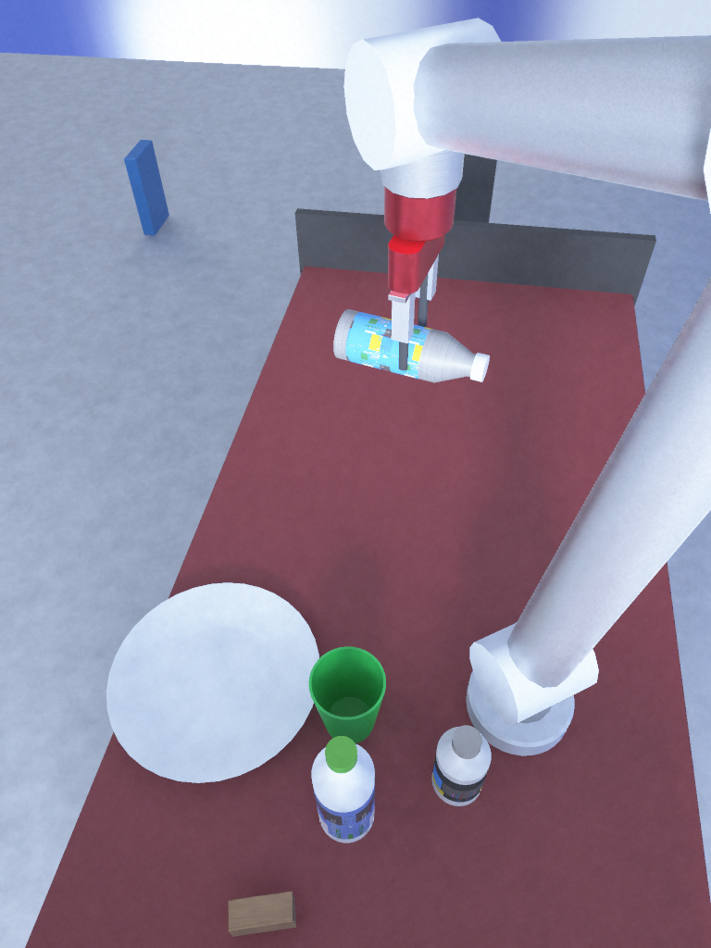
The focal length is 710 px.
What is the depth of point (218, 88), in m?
4.248
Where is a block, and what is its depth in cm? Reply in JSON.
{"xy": [261, 914], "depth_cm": 70.0}
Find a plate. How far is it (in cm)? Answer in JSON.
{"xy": [212, 682], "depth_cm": 89.3}
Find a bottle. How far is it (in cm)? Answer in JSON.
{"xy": [423, 349], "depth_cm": 76.7}
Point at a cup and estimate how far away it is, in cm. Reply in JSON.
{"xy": [348, 692], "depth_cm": 87.0}
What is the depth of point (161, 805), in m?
0.801
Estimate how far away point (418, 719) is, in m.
0.861
